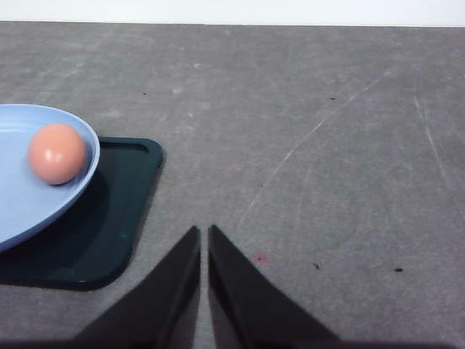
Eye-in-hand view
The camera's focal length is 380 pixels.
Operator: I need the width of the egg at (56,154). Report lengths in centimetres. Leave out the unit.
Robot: 4.5
